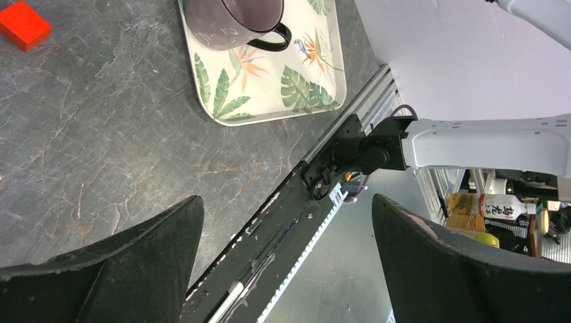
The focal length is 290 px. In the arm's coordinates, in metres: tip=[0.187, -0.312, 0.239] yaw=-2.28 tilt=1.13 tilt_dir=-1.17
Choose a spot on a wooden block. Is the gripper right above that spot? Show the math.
Wooden block: at (24, 27)
Spot straight below the gripper: (143, 189)
Gap right in the picture ~ -0.100 m
Gap up in the picture ~ 0.134 m
Picture right, in the arm's axes = (cos(yaw), sin(yaw)) = (cos(-2.28), sin(-2.28)) = (-0.651, -0.759)
Picture up, in the arm's axes = (-sin(yaw), cos(yaw)) = (0.759, -0.651)
Move = gap right * picture right + gap up * picture up = -0.100 * (-0.651, -0.759) + 0.134 * (0.759, -0.651) = (0.167, -0.011) m
Target = tip + move = (0.187, -0.312) + (0.167, -0.011) = (0.354, -0.323) m
Length of the move = sqrt(0.167**2 + (-0.011)**2) = 0.167 m
Lined up (within 0.02 m)? 0.167 >= 0.02, so no
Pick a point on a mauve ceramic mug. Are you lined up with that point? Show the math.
Mauve ceramic mug: at (229, 23)
Spot straight below the gripper: (143, 189)
Gap right in the picture ~ 0.053 m
Gap up in the picture ~ 0.172 m
Picture right, in the arm's axes = (cos(yaw), sin(yaw)) = (cos(-2.28), sin(-2.28)) = (-0.651, -0.759)
Picture up, in the arm's axes = (-sin(yaw), cos(yaw)) = (0.759, -0.651)
Move = gap right * picture right + gap up * picture up = 0.053 * (-0.651, -0.759) + 0.172 * (0.759, -0.651) = (0.096, -0.152) m
Target = tip + move = (0.187, -0.312) + (0.096, -0.152) = (0.283, -0.464) m
Length of the move = sqrt(0.096**2 + (-0.152)**2) = 0.180 m
Lined up (within 0.02 m)? 0.180 >= 0.02, so no
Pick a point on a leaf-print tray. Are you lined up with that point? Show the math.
Leaf-print tray: at (258, 85)
Spot straight below the gripper: (143, 189)
Gap right in the picture ~ 0.152 m
Gap up in the picture ~ 0.146 m
Picture right, in the arm's axes = (cos(yaw), sin(yaw)) = (cos(-2.28), sin(-2.28)) = (-0.651, -0.759)
Picture up, in the arm's axes = (-sin(yaw), cos(yaw)) = (0.759, -0.651)
Move = gap right * picture right + gap up * picture up = 0.152 * (-0.651, -0.759) + 0.146 * (0.759, -0.651) = (0.012, -0.210) m
Target = tip + move = (0.187, -0.312) + (0.012, -0.210) = (0.199, -0.522) m
Length of the move = sqrt(0.012**2 + (-0.210)**2) = 0.210 m
Lined up (within 0.02 m)? 0.210 >= 0.02, so no
